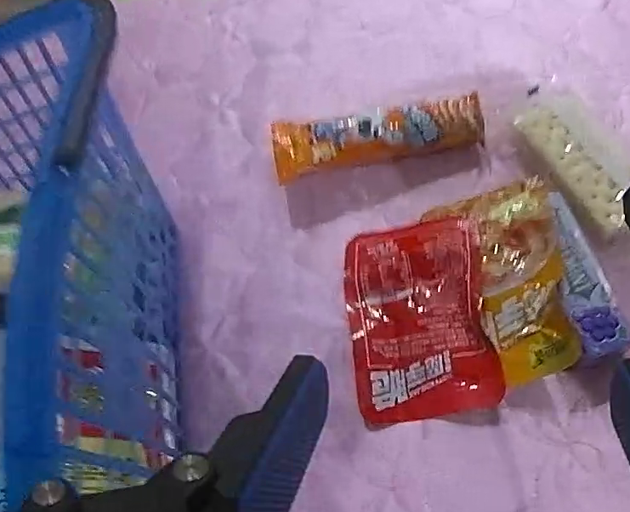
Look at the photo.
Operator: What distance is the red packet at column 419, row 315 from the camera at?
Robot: About 0.212 meters from the camera.
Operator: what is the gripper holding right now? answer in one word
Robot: nothing
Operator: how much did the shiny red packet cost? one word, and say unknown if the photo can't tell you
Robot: unknown
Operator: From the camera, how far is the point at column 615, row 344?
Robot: Depth: 0.179 meters.
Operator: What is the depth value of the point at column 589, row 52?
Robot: About 0.273 meters.
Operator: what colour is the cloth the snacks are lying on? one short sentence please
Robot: the cloth is a light pinkish purple.
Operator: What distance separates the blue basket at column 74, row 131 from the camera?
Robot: The blue basket at column 74, row 131 sits about 0.134 meters away.
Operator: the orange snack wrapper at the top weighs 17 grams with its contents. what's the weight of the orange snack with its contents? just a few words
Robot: 17 grams
